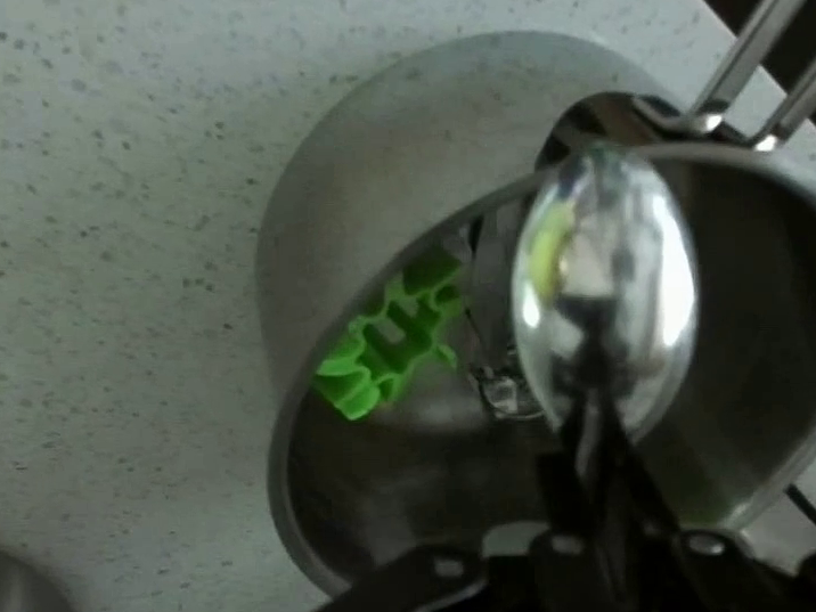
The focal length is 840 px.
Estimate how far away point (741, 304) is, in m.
0.27
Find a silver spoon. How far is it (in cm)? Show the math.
Location: (604, 292)
Edge pixels: (604, 144), (604, 409)
Size in pixels = 409 − 144 = 265 px
Actual size ≈ 4.8 cm
Depth = focal length × actual size ÷ size in pixels = 840 × 4.8 ÷ 265 = 15.2 cm
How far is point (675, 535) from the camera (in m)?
0.13
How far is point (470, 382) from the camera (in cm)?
34.3
